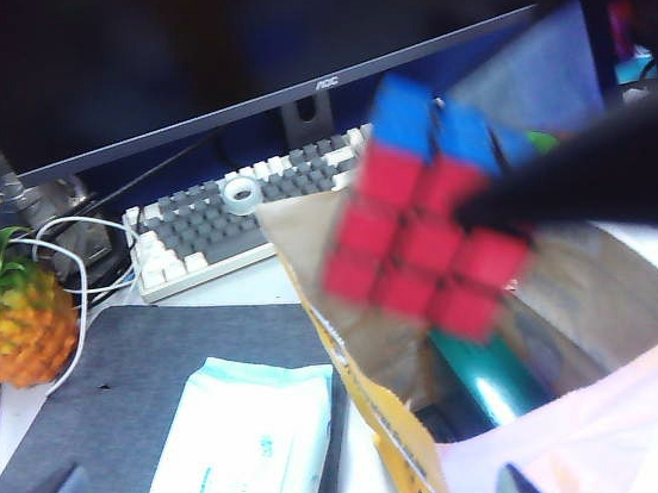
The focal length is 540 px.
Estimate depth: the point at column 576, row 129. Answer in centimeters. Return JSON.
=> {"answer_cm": 13.3}
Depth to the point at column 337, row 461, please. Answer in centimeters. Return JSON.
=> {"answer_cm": 43.8}
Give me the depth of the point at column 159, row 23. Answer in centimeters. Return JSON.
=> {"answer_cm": 46.9}
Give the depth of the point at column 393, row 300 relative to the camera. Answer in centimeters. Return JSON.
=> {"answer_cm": 16.2}
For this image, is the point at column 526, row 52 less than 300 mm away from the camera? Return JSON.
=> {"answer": true}
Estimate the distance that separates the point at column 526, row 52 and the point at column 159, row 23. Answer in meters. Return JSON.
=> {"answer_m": 0.375}
